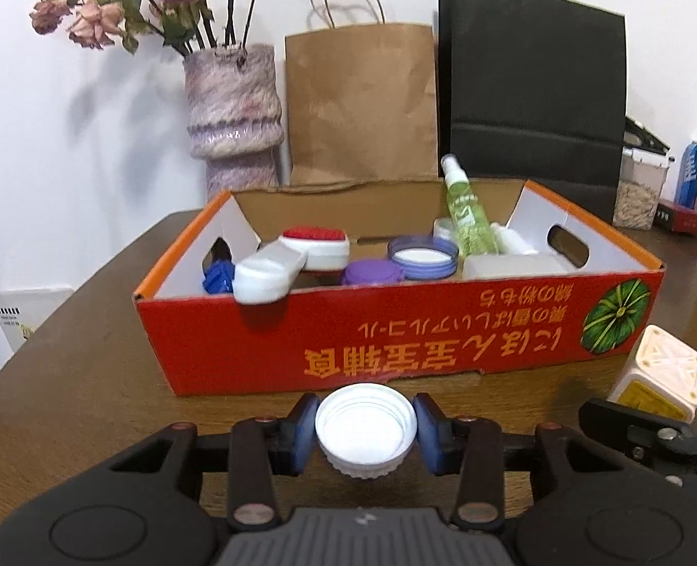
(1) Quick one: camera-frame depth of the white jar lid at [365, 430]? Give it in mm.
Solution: approximately 133 millimeters
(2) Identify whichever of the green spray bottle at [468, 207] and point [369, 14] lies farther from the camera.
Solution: point [369, 14]
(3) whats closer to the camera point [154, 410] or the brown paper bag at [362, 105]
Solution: point [154, 410]
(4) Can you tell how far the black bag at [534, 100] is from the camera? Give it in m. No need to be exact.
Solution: approximately 0.40 meters
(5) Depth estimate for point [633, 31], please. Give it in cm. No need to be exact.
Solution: approximately 40 centimeters
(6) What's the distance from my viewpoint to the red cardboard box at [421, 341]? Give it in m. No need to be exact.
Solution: approximately 0.20 meters
